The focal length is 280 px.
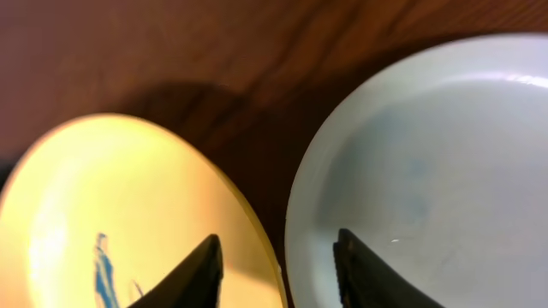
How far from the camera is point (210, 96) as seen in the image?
177 mm

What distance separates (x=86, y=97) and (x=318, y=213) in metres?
0.18

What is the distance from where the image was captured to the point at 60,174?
0.16m

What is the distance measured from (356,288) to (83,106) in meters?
0.22

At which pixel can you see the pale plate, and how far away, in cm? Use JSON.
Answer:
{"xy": [429, 162], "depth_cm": 13.7}

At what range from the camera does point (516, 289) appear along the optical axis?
12.1 centimetres

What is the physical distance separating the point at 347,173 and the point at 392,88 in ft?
0.16

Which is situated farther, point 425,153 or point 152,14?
point 152,14

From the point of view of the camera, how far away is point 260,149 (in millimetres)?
163

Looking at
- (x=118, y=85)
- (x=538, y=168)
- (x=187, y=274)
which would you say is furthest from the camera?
(x=118, y=85)

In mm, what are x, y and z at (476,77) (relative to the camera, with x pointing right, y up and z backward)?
(101, 37, -135)

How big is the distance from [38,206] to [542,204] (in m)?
0.26

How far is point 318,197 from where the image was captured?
140 millimetres

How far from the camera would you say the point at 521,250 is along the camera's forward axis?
0.404ft

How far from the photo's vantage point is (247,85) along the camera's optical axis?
17.2 centimetres

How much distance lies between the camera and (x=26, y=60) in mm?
222

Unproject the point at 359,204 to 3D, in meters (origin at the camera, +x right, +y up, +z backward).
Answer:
(0.045, -0.027, -0.141)
